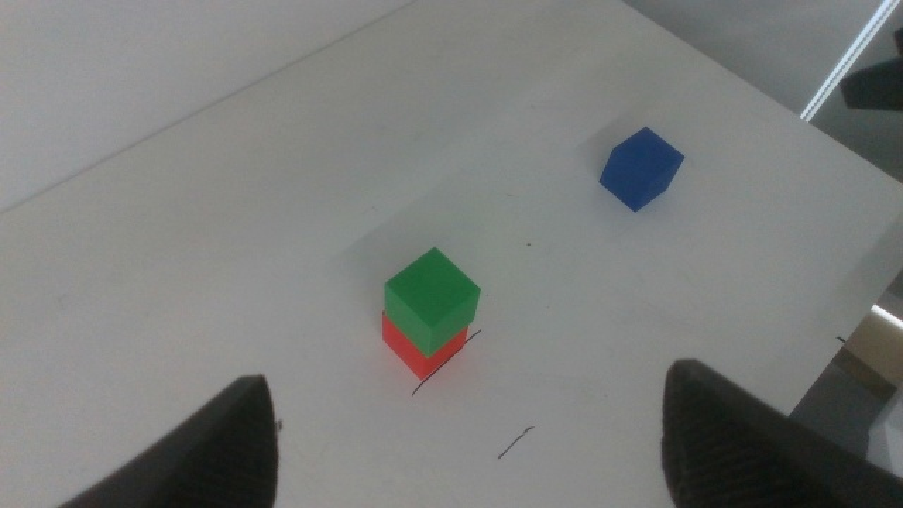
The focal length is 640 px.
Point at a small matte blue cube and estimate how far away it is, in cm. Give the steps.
Position in the image: (644, 160)
Edges: (617, 195), (663, 140)
Span in pixels = sqrt((663 - 617)^2 + (195 - 140)^2) = 72 px
Physical span ≈ 6.8 cm
Distance = focal length * physical span / span in pixels = 640 * 6.8 / 72 = 60.4 cm
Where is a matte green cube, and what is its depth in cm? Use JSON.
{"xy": [431, 291], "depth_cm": 45.0}
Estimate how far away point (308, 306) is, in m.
0.56
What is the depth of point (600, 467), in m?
0.50
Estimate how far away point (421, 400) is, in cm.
52.1
